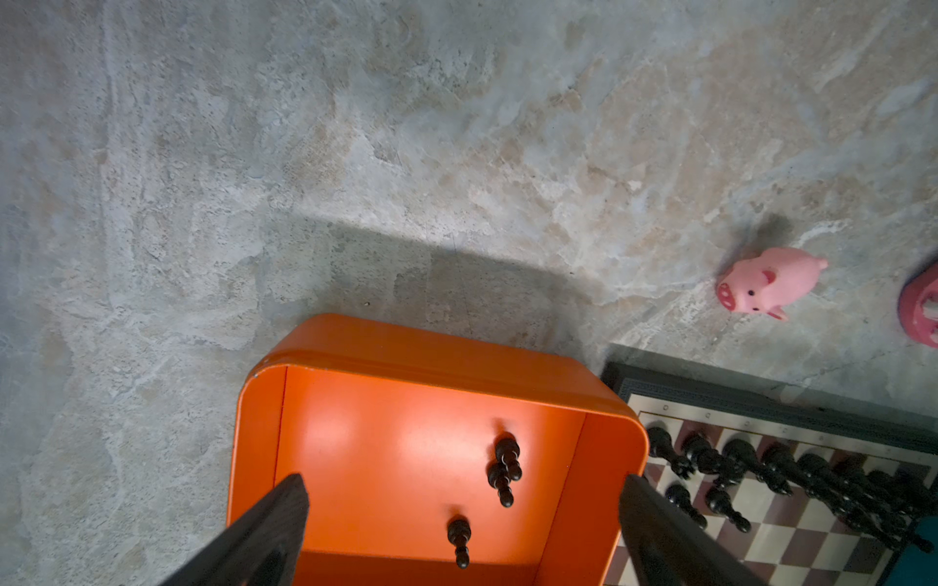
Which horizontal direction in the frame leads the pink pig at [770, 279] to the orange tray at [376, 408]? left
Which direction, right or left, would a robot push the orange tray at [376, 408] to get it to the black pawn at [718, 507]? right
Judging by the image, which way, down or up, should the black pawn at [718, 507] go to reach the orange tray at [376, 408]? up
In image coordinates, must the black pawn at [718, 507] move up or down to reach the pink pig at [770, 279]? up
